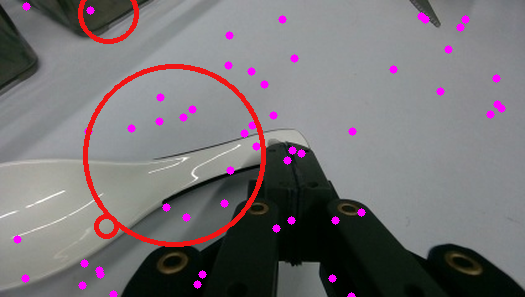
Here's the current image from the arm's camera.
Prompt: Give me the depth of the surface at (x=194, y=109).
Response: 5.3 in.

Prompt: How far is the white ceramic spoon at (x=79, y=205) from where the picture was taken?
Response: 3.5 in.

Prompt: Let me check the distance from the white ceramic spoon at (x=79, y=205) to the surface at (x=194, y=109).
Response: 2.6 in.

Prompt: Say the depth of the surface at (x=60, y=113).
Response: 4.9 in.

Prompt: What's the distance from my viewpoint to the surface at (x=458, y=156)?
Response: 5.7 in.

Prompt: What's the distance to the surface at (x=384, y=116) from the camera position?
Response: 5.9 in.

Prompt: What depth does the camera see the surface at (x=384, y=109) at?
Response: 6.0 in.

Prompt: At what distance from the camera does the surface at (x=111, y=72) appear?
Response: 5.5 in.

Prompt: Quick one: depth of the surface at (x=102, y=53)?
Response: 5.6 in.

